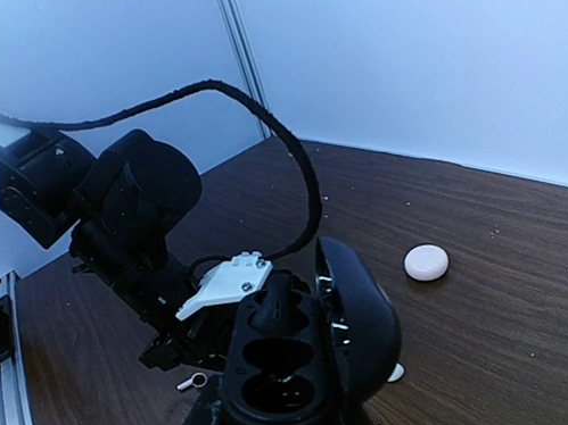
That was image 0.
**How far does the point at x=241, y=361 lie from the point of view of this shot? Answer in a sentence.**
Its depth is about 8cm.

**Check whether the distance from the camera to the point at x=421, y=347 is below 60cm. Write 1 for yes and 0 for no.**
1

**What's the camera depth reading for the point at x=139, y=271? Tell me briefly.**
Maybe 28cm.

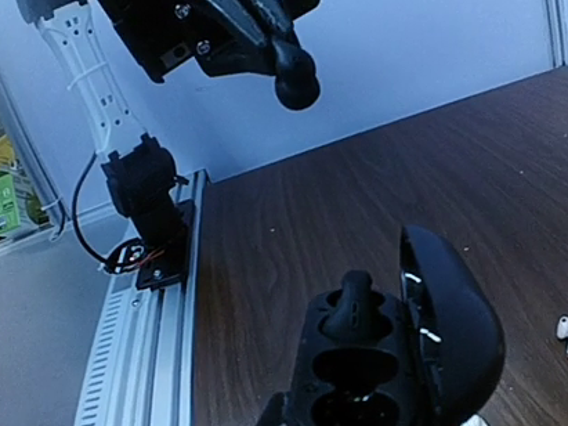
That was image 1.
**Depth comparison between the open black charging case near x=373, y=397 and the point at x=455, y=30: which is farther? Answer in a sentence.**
That's the point at x=455, y=30.

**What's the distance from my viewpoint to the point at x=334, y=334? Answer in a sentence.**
I'd estimate 9cm.

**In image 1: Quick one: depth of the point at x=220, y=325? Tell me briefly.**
Roughly 47cm.

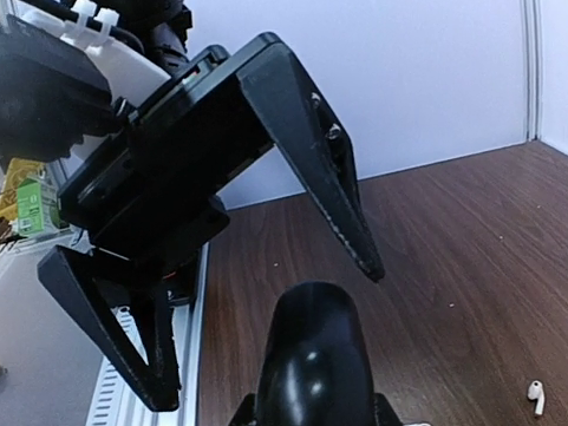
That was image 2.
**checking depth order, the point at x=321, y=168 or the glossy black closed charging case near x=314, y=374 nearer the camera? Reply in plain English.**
The glossy black closed charging case near x=314, y=374, by the look of it.

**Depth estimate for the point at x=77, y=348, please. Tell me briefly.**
47cm or so.

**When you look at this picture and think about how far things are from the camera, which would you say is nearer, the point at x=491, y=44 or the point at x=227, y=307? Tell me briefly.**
The point at x=227, y=307, it seems.

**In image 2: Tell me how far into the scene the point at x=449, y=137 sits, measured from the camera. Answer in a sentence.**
Its depth is about 78cm.

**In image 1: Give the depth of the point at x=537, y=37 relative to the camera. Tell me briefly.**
Somewhere near 77cm.

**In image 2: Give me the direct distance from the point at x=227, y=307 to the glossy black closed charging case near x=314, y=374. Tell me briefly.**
Around 44cm.

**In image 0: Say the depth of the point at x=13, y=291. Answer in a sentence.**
I'd estimate 62cm.

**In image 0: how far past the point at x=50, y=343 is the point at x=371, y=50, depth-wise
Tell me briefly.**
By about 18cm.

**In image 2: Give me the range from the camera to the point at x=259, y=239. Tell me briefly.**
Close to 62cm.

